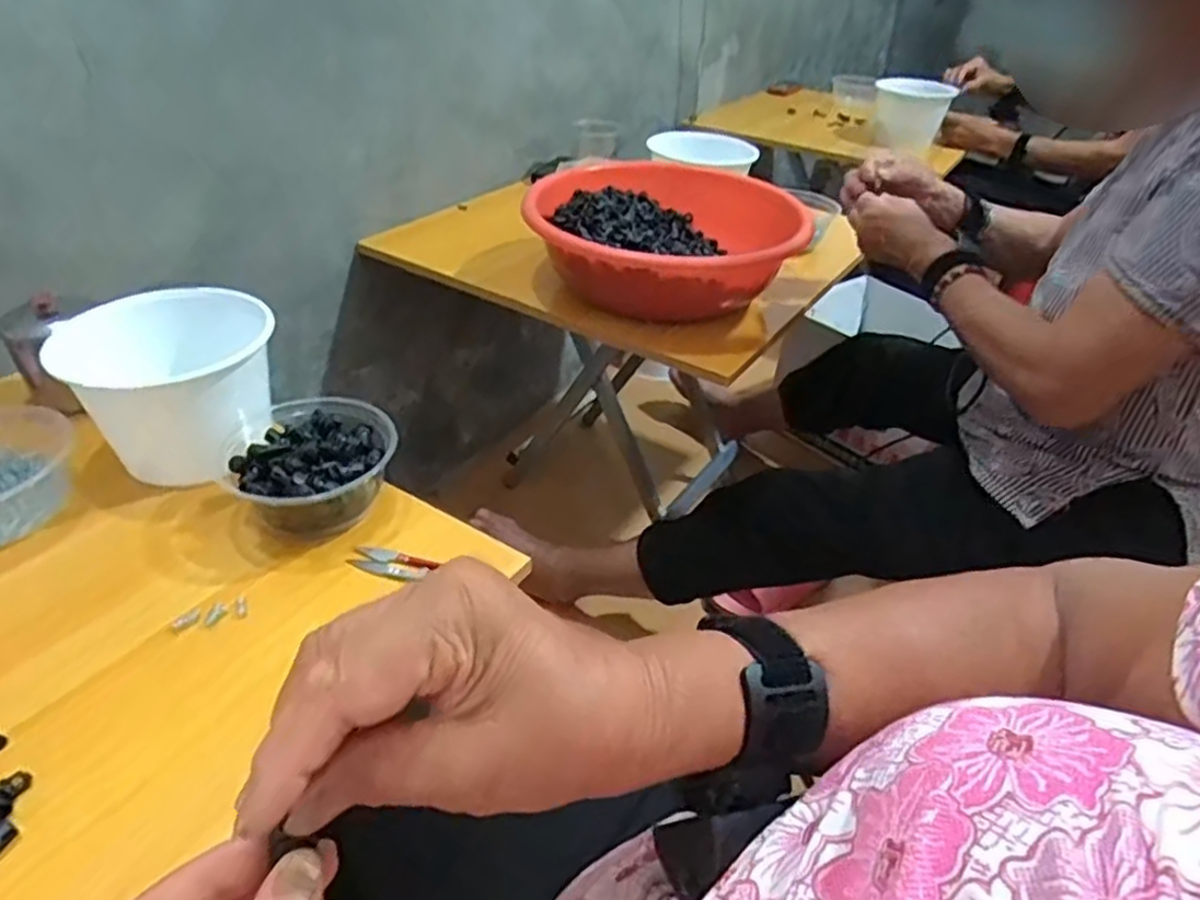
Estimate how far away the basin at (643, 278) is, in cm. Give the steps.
Edge pixels: (522, 215), (814, 217)
Physical size ≈ 37.5 cm
Size in pixels = sqrt((814 - 522)^2 + (217 - 215)^2) = 292 px
Focal length ≈ 760 px
Distance = focal length * physical size / size in pixels = 760 * 37.5 / 292 = 97.6 cm
